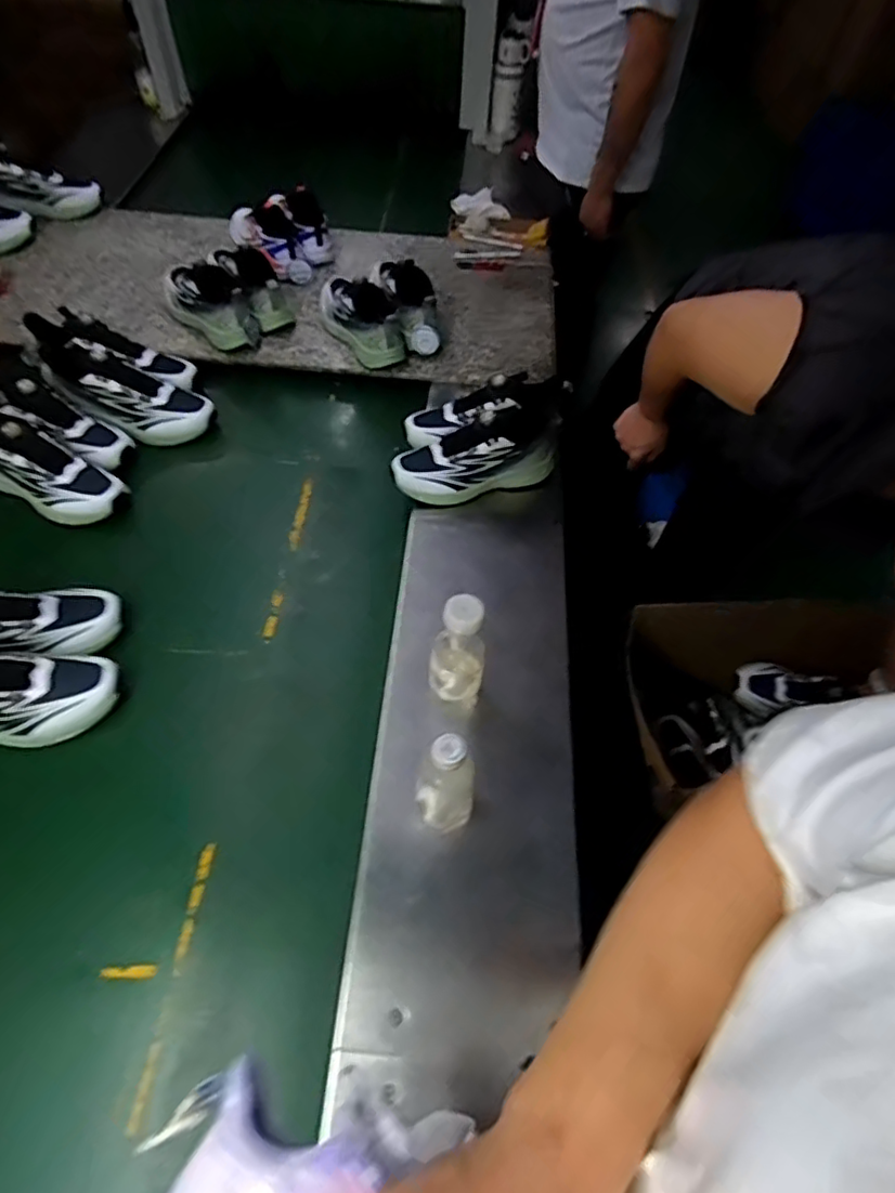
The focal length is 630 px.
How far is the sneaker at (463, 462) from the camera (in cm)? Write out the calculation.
Edges: (393, 479), (555, 439)
Actual span parallel to the image plane ≈ 25.6 cm
Apparent span = √((555 − 393)² + (479 − 439)²) = 167 px
Distance = focal length × actual span / apparent span = 630 × 25.6 / 167 = 96.6 cm
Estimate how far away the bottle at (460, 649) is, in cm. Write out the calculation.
Edges: (470, 594), (450, 703)
Actual span parallel to the image plane ≈ 13.0 cm
Apparent span = √((470 − 450)² + (703 − 594)²) = 111 px
Distance = focal length × actual span / apparent span = 630 × 13.0 / 111 = 73.8 cm
